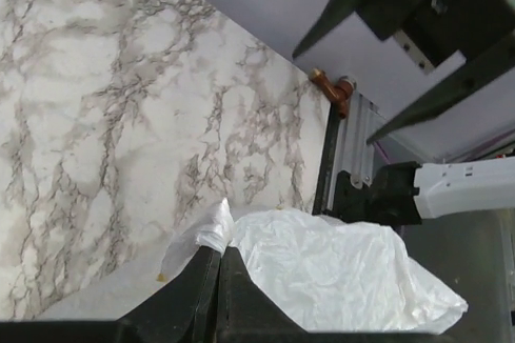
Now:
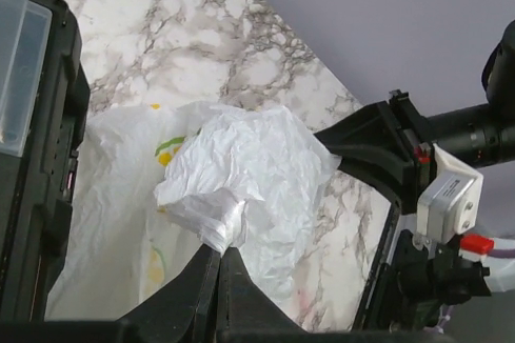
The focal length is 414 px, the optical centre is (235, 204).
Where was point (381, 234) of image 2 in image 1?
[317, 180]
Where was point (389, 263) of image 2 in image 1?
[330, 209]
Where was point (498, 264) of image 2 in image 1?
[427, 185]
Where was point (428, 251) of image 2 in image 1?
[368, 188]
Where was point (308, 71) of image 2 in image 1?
[209, 26]
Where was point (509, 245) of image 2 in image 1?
[435, 167]
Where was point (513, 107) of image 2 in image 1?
moved
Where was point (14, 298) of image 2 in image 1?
out of view
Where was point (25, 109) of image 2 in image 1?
out of view
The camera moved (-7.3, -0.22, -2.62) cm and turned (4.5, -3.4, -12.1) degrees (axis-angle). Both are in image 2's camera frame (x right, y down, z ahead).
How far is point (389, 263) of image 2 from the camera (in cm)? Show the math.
In image 1: (330, 209)
Lens distortion: small
Without the rotation = (330, 209) rotated by (-4.5, 3.4, 12.1) degrees = (350, 265)
Shift in x = 350 - 389 = -39 px
Pixels from centre = 350 - 235 = 115 px
Depth = (focal length * move right - pixels from centre * move ahead) / shift = (414 * (-7.3) - 115 * (-2.62)) / (-39) = (-3022.2 - (-301.3)) / (-39) = -2720.9 / (-39) = 69.8 cm
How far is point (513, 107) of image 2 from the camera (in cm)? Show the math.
In image 1: it moved, so can't triangulate
Estimated depth ≈ 32.2 cm
